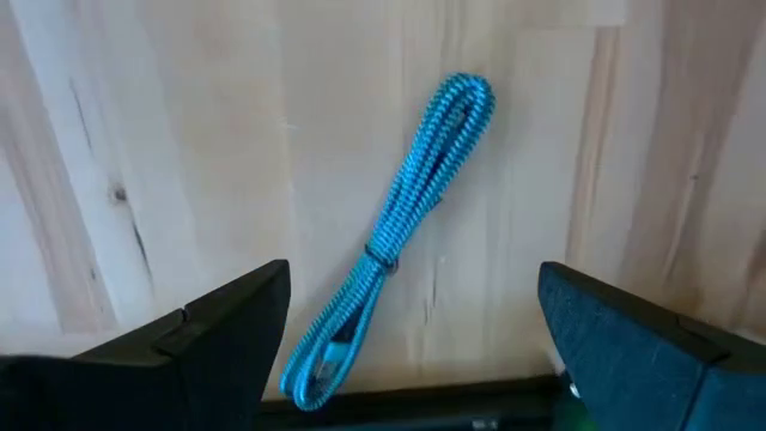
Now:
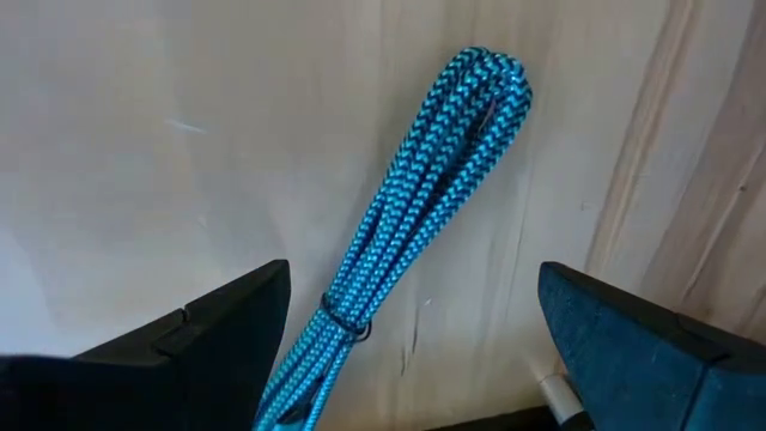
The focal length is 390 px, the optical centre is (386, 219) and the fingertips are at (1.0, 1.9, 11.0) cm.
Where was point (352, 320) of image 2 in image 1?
[384, 256]
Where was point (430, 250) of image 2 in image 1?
[439, 217]
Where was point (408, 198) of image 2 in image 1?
[417, 172]
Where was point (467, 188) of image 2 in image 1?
[453, 165]
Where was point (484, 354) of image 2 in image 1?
[492, 317]
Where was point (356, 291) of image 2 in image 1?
[387, 234]
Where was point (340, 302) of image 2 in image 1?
[376, 242]
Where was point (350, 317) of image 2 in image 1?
[382, 254]
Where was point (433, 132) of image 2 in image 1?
[430, 130]
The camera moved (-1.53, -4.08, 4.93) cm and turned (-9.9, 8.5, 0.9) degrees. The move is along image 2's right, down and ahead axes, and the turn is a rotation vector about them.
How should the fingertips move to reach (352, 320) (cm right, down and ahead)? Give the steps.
Same point in image 1: (384, 256)
Lens distortion: small
Without the rotation = (384, 256) rotated by (9.9, -8.5, -0.9) degrees = (326, 189)
Parallax in y = 189 − 320 = -131 px
Pixels from centre = 189 − 219 = -30 px
Depth = (focal length × move down − pixels from centre × move ahead) ÷ parallax = (390 × (-4.08) − (-30) × 4.93) ÷ (-131) = (-1591.2 − (-147.9)) ÷ (-131) = -1443.3 ÷ (-131) = 11.0 cm
Right of the camera = (x − centre x) × depth ÷ focal length = (352 − 386) × 11.0 ÷ 390 = -1.0 cm
Down from the camera = (y − centre y) × depth ÷ focal length = (320 − 219) × 11.0 ÷ 390 = 2.8 cm
From the fingertips = (right, down, depth) − fingertips = (-1.0, 2.8, 11.0) − (1.0, 1.9, 11.0) = (-2.0, 0.9, 0.0) cm
Between the fingers? yes
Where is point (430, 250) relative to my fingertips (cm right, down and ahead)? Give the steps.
Same point in image 1: (439, 217)
Lens distortion: small
Without the rotation = (439, 217) rotated by (9.9, -8.5, -0.9) degrees = (380, 149)
Parallax in y = 149 − 250 = -101 px
Pixels from centre = 149 − 219 = -70 px
Depth = (focal length × move down − pixels from centre × move ahead) ÷ parallax = (390 × (-4.08) − (-70) × 4.93) ÷ (-101) = (-1591.2 − (-345.1)) ÷ (-101) = -1246.1 ÷ (-101) = 12.3 cm
Right of the camera = (x − centre x) × depth ÷ focal length = (430 − 386) × 12.3 ÷ 390 = 1.4 cm
Down from the camera = (y − centre y) × depth ÷ focal length = (250 − 219) × 12.3 ÷ 390 = 1.0 cm
From the fingertips = (right, down, depth) − fingertips = (1.4, 1.0, 12.3) − (1.0, 1.9, 11.0) = (0.4, -0.9, 1.3) cm
Between the fingers? no
